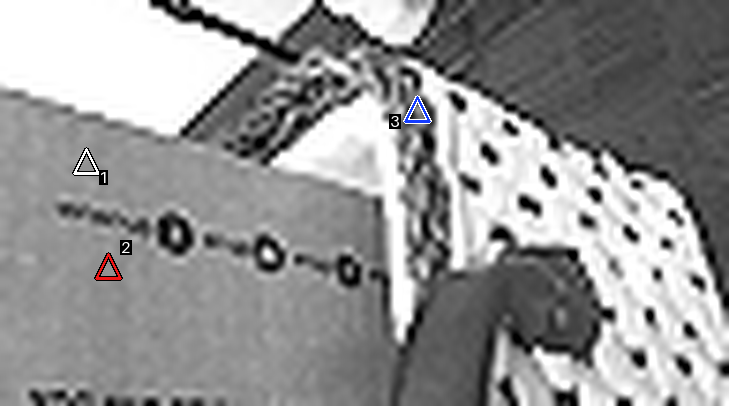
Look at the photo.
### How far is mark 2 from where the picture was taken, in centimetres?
19.9 cm

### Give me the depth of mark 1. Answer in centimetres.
20.7 cm

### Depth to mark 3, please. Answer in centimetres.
24.6 cm

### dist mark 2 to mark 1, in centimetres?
3.6 cm

